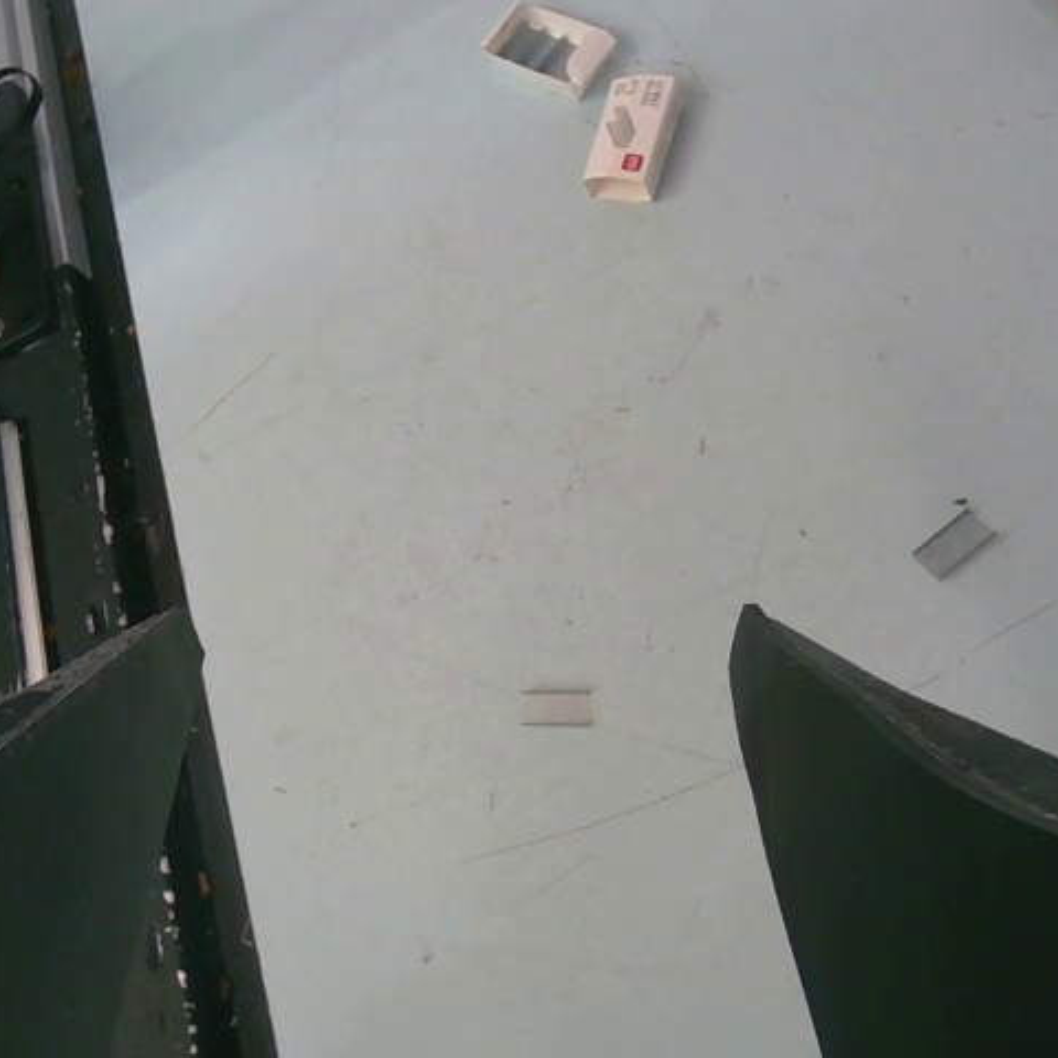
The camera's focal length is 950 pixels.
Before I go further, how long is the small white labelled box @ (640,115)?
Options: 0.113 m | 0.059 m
0.059 m
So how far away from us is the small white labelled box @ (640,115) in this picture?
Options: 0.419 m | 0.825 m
0.419 m
